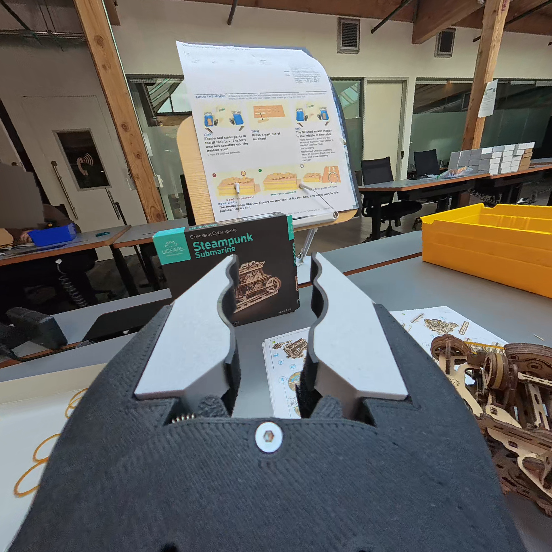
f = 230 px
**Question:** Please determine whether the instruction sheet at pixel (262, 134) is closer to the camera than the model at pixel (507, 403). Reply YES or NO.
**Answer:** NO

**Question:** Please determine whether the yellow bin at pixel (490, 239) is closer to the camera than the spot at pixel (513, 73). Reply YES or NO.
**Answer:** YES

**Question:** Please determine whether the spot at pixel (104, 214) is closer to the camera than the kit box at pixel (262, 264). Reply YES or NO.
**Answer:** NO

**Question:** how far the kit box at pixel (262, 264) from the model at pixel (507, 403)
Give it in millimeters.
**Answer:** 291mm

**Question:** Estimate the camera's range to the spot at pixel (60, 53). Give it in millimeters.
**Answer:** 3051mm

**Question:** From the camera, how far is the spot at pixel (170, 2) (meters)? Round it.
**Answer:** 2.90m

